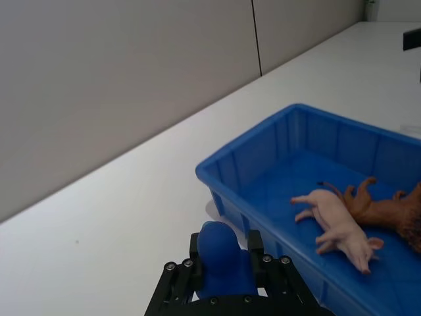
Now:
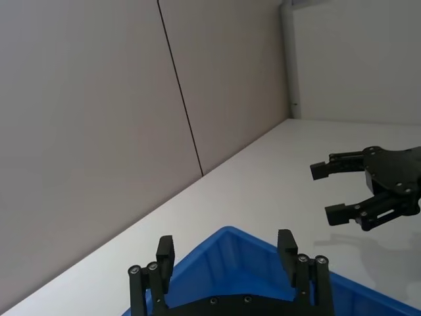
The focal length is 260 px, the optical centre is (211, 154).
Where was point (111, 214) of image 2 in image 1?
[175, 102]
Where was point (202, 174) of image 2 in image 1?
[261, 74]
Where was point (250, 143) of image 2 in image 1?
[313, 47]
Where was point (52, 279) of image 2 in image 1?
[128, 151]
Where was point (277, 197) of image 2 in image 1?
[343, 94]
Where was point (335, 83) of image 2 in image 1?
out of view
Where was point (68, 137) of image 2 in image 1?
[138, 15]
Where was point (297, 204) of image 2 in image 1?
[365, 100]
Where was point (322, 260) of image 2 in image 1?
on the gripper
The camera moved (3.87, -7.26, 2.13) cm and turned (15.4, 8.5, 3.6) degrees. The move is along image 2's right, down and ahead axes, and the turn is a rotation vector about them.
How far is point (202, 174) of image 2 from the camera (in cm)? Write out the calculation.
In image 1: (261, 74)
Lens distortion: small
Corrected for the turn = (261, 74) rotated by (-15.4, -8.5, -3.6) degrees = (218, 145)
Disparity in y = 145 − 174 = -29 px
Pixels from centre = 145 − 154 = -9 px
Depth = (focal length × move down − pixels from centre × move ahead) ÷ disparity = (260 × (-7.26) − (-9) × 2.13) ÷ (-29) = (-1887.6 − (-19.17)) ÷ (-29) = -1868.43 ÷ (-29) = 64.4 cm
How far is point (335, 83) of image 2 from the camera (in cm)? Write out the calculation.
In image 1: out of view, so can't triangulate
Depth by eye ≈ 74.2 cm
